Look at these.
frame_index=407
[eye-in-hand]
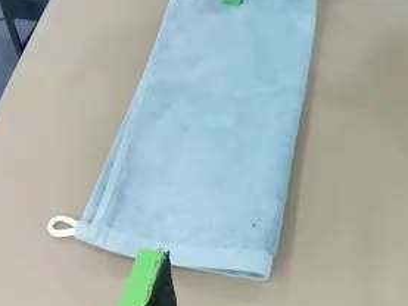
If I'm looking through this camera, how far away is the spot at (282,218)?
About 44.7 centimetres
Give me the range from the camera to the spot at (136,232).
About 46.2 centimetres
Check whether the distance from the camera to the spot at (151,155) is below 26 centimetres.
No
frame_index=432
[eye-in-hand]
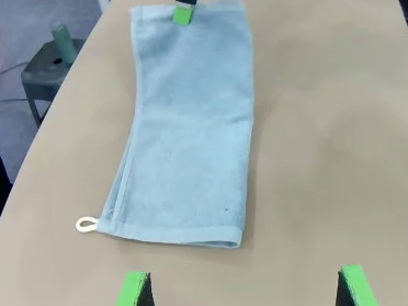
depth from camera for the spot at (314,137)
About 52.6 centimetres
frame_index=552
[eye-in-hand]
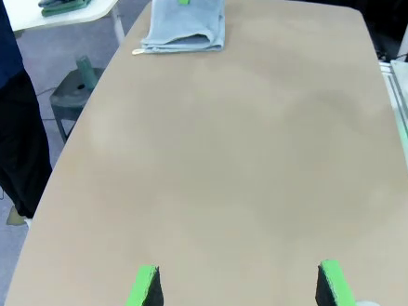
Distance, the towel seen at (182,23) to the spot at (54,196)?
About 48.0 centimetres
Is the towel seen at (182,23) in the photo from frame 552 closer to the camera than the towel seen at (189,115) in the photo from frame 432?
No
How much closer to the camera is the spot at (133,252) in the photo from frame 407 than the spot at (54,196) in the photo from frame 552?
7.0 centimetres
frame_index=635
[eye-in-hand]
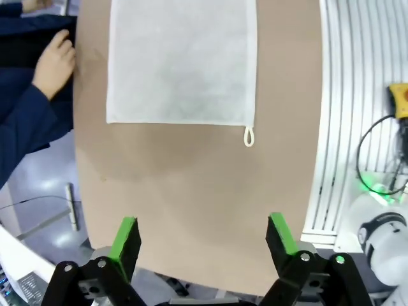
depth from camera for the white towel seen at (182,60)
About 43.7 centimetres
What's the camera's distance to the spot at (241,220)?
About 47.6 centimetres
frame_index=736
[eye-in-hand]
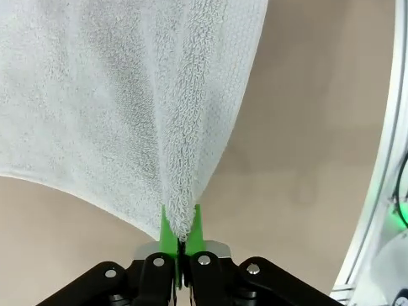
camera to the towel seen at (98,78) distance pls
About 22.6 centimetres
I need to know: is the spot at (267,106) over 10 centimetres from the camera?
Yes
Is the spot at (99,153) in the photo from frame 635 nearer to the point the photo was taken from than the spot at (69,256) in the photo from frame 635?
Yes
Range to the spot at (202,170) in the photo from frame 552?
About 52.2 centimetres
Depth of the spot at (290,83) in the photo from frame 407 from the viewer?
About 51.6 centimetres
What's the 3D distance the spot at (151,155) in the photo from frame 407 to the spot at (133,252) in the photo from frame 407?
About 9.6 centimetres
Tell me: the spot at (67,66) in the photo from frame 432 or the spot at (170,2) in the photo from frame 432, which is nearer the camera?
The spot at (170,2) in the photo from frame 432
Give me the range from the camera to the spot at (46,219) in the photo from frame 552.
About 49.4 centimetres
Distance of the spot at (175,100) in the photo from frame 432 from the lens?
About 57.1 centimetres
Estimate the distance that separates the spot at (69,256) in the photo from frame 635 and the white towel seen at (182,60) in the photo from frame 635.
About 268.1 centimetres
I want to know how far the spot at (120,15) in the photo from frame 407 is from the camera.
About 60.5 centimetres
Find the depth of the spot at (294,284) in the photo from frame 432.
About 40.8 centimetres
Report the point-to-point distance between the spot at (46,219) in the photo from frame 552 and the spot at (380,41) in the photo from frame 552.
About 254.0 centimetres
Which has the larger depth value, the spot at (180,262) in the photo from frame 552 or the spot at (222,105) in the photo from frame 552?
The spot at (222,105) in the photo from frame 552
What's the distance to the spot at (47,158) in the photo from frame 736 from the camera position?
About 25.4 centimetres
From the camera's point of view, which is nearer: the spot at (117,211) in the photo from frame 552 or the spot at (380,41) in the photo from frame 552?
The spot at (117,211) in the photo from frame 552
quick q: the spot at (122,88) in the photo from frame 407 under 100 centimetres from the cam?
Yes
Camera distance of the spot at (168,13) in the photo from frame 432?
About 52.7 centimetres
